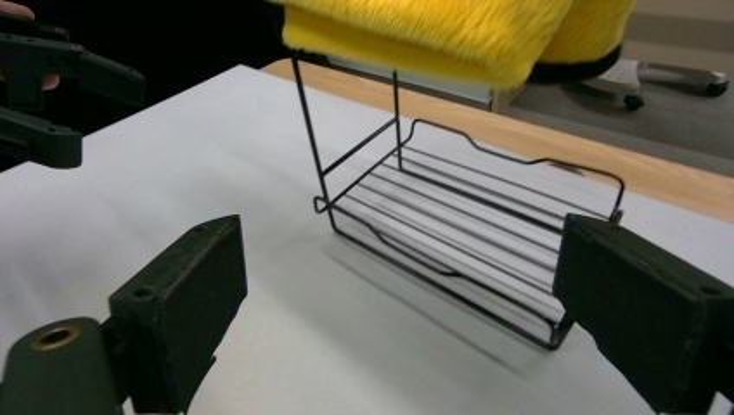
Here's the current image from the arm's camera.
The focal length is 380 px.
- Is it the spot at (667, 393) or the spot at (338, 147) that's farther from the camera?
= spot at (338, 147)
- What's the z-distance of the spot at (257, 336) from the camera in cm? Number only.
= 27.5
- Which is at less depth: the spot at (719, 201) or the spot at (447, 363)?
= spot at (447, 363)
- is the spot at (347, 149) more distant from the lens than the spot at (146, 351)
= Yep
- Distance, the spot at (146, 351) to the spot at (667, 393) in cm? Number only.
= 9.1
